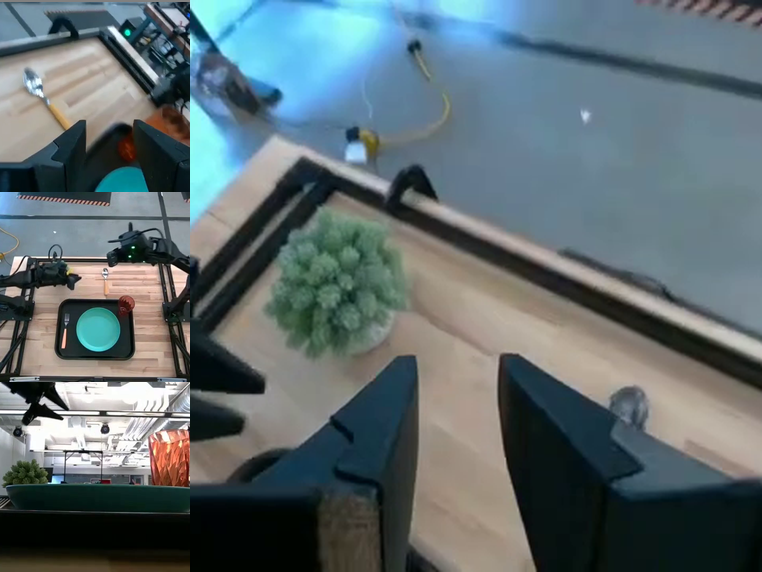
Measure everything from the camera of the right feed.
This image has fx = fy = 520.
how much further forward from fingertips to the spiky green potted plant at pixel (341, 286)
364 mm.
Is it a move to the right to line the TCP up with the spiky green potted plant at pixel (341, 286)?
No.
